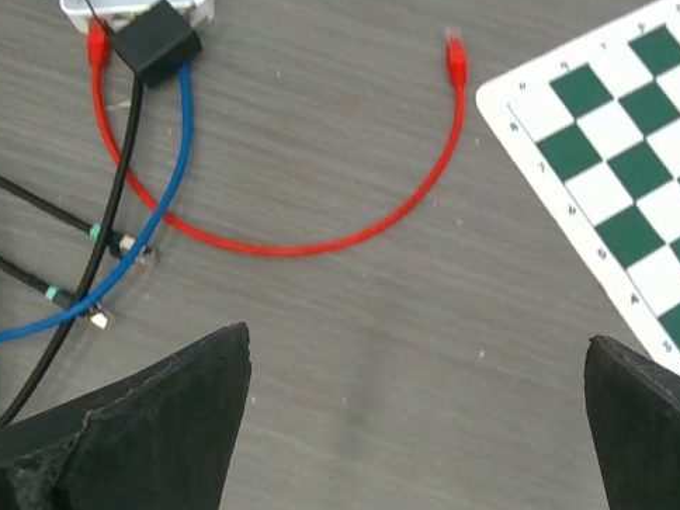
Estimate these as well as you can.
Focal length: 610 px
Operator: Camera distance of pixel x=655, y=107 in cm? Format: JSON
Robot: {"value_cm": 42.7}
Operator: Camera distance of pixel x=599, y=403 in cm? Format: JSON
Robot: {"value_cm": 12.6}
Operator: Camera distance of pixel x=644, y=106 in cm? Format: JSON
Robot: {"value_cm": 42.8}
Operator: Camera distance of pixel x=215, y=61 in cm? Format: JSON
Robot: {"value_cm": 47.1}
Operator: Camera distance of pixel x=252, y=215 in cm? Format: JSON
Robot: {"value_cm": 42.8}
Operator: Camera distance of pixel x=365, y=417 in cm? Format: JSON
Robot: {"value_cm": 37.6}
